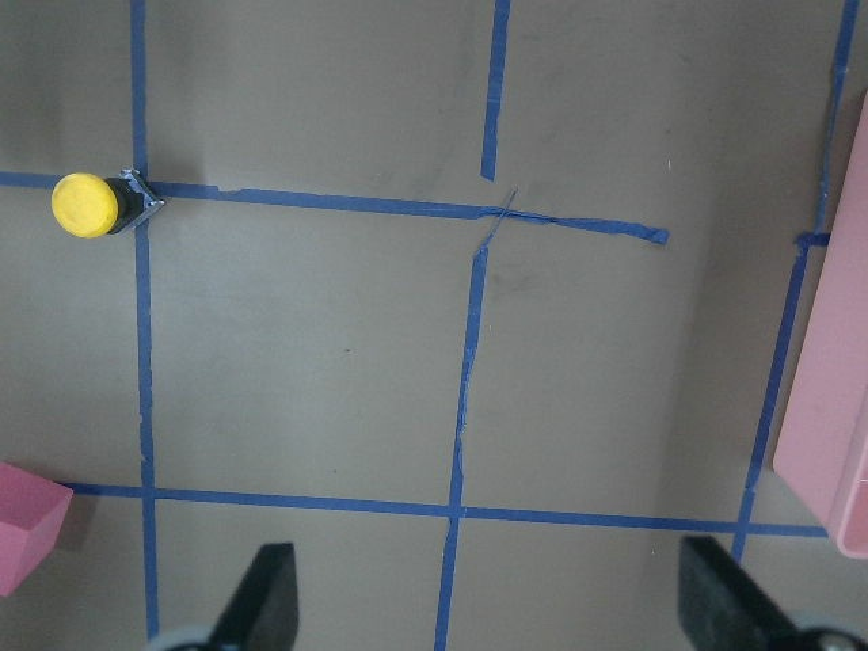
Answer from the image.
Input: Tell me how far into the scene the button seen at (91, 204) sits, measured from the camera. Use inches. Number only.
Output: 14.6
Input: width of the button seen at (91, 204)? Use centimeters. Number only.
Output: 3.3
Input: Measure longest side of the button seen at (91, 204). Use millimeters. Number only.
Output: 77
